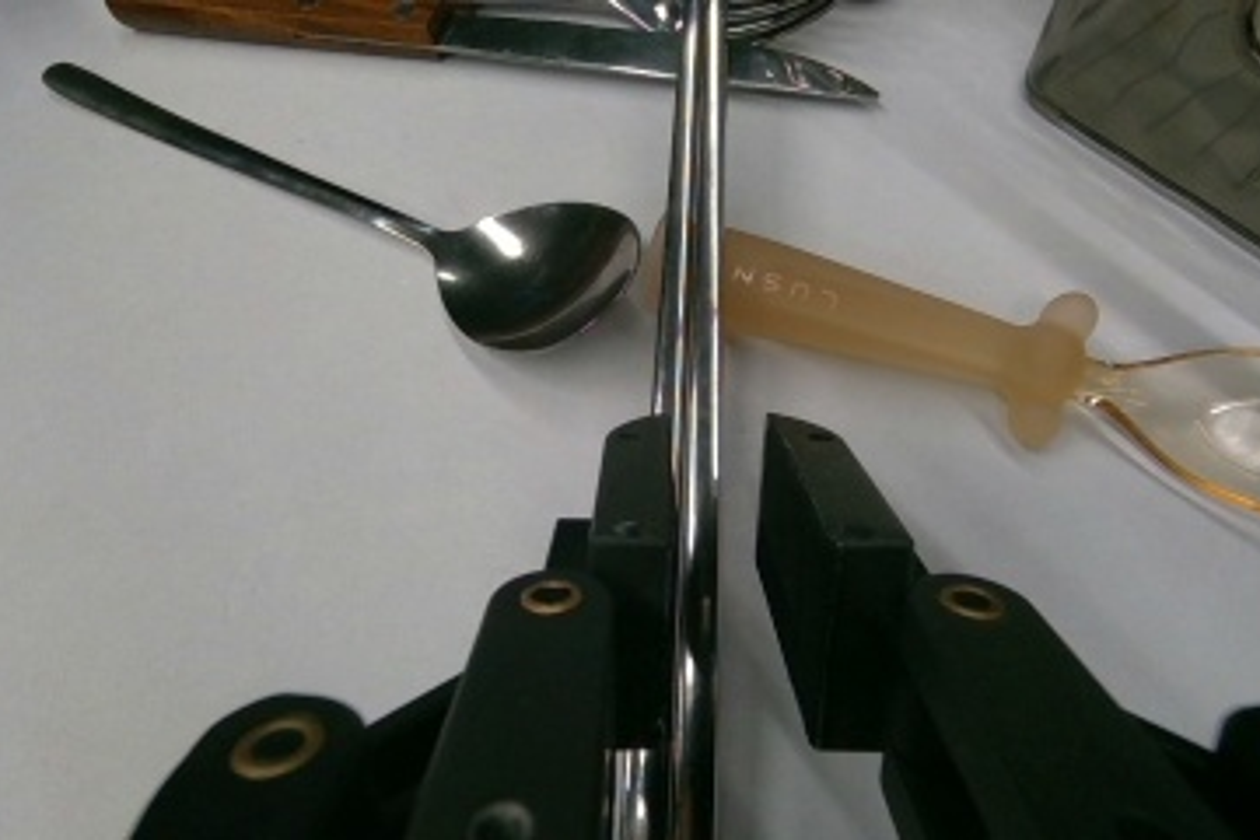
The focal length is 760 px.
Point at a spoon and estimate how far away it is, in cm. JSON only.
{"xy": [1251, 418], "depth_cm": 13.0}
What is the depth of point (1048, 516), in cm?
12.7
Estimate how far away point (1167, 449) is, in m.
0.13
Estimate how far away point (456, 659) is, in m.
0.13
